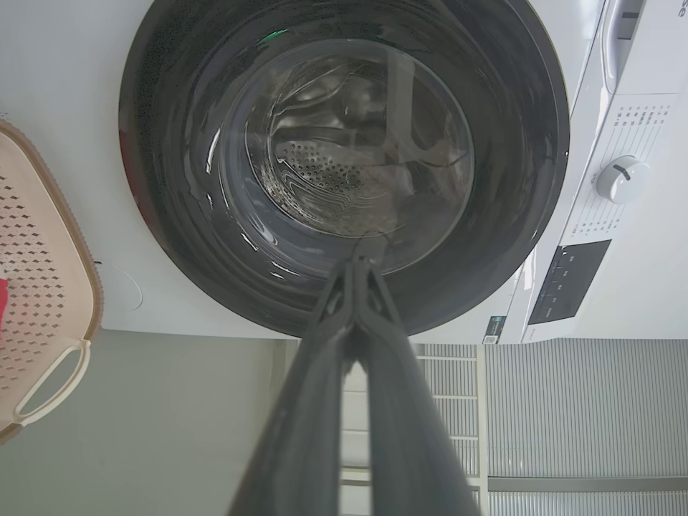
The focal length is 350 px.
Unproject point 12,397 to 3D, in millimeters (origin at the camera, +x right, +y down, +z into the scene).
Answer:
(-372, 157, 397)

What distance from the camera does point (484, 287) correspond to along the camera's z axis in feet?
1.493

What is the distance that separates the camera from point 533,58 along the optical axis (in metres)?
0.312

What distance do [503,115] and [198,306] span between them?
52.6 cm

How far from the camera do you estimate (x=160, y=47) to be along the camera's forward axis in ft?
1.118

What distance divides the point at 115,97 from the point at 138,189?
0.352 feet

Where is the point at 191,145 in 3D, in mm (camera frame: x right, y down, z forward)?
(-177, -130, 410)

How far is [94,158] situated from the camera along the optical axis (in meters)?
0.453

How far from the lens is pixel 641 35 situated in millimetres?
320

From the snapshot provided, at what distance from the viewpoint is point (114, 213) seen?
0.501 meters

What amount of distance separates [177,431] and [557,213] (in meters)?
1.043

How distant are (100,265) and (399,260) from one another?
18.37 inches

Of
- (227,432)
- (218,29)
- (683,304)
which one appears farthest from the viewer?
(227,432)

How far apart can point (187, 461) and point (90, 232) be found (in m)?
0.794

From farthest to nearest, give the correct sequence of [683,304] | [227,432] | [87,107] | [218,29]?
[227,432], [683,304], [87,107], [218,29]

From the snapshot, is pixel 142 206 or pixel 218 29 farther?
pixel 142 206

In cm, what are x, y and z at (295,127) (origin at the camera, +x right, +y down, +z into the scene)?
(-6.3, -17.0, 45.7)

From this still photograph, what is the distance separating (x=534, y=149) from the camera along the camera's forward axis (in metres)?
0.359

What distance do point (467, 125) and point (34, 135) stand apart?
21.03 inches

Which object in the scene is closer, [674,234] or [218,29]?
[218,29]

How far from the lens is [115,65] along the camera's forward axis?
38.4 centimetres

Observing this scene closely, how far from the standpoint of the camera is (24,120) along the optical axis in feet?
1.422
